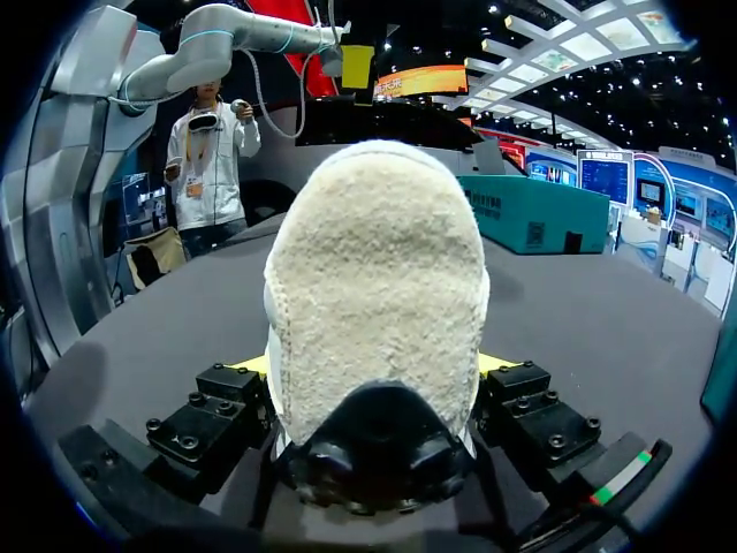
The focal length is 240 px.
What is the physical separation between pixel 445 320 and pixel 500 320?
17.4 centimetres

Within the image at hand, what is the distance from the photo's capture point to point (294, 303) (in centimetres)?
6.1

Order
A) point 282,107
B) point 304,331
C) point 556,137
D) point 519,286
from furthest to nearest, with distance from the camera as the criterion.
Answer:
point 556,137 → point 282,107 → point 519,286 → point 304,331

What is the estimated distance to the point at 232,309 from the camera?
0.724ft

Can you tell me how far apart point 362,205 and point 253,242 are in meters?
0.501

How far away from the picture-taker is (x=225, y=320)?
20.0cm

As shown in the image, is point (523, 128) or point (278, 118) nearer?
point (278, 118)

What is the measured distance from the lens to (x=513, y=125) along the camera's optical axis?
5033 millimetres

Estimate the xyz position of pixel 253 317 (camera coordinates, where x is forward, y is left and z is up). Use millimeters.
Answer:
(211, 115, -50)

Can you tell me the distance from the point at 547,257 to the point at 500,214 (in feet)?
0.429

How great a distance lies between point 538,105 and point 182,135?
7.452 m

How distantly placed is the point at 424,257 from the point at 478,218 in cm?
54.8

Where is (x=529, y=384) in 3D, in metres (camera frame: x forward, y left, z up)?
(0.064, -0.053, -0.041)

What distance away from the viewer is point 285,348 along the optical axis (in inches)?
2.39

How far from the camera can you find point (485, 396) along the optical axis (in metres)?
0.075

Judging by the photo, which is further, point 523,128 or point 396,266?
point 523,128

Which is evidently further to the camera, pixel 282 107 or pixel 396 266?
pixel 282 107

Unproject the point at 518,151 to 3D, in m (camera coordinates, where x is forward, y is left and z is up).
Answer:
(5.089, -3.789, 2.969)

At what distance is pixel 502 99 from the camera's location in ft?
15.658

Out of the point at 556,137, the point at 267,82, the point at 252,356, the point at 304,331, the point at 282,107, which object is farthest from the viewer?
the point at 556,137

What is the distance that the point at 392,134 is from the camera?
239.9 centimetres

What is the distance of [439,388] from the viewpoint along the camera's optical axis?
0.059m

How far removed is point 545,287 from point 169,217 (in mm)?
3648
